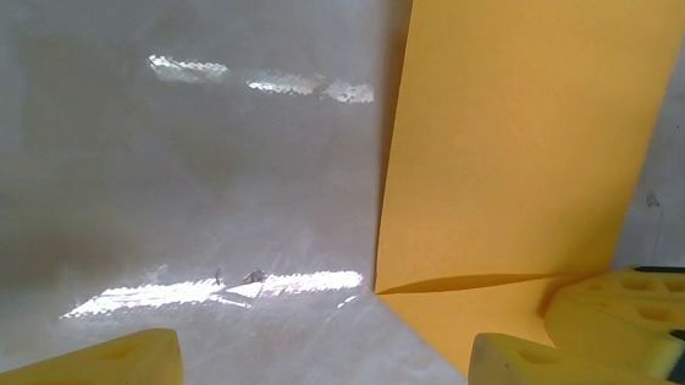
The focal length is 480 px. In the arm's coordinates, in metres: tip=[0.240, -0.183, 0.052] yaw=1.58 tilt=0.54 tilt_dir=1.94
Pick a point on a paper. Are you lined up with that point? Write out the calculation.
Paper: pixel (541, 55)
Spot straight below the gripper: (251, 270)
Error right in the image ≈ 0.086 m
Error up in the image ≈ 0.056 m
Image right, in the arm's axes = (cos(yaw), sin(yaw)) = (cos(1.58), sin(1.58)) = (-0.009, 1.000)
Image up, in the arm's axes = (-sin(yaw), cos(yaw)) = (-1.000, -0.009)
Move = error right × image right + error up × image up = 0.086 × (-0.009, 1.000) + 0.056 × (-1.000, -0.009) = (-0.057, 0.085) m
Target = tip + move = (0.240, -0.183) + (-0.057, 0.085) = (0.183, -0.098) m
Length of the move = √((-0.057)² + 0.085²) = 0.102 m
Lined up (within 0.02 m)? 0.102 ≥ 0.02, so no
